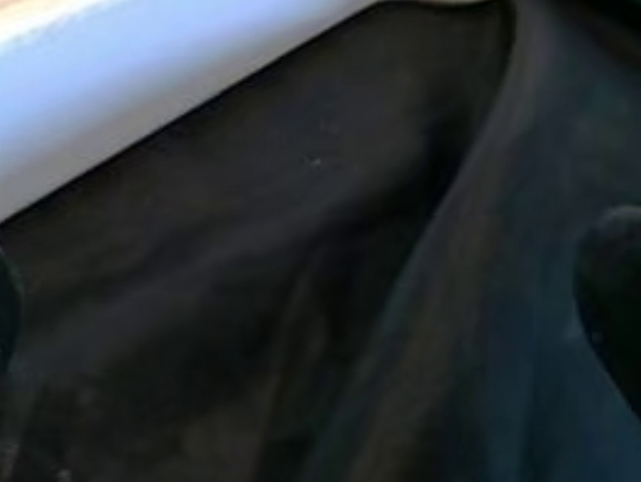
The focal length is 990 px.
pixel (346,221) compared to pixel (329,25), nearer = pixel (346,221)
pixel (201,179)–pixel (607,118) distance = 10.0 centimetres
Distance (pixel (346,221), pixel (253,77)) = 4.6 centimetres
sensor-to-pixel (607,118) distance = 22.4 centimetres
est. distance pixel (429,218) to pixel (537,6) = 10.5 centimetres
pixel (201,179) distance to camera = 17.4 centimetres
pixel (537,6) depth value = 25.9 centimetres
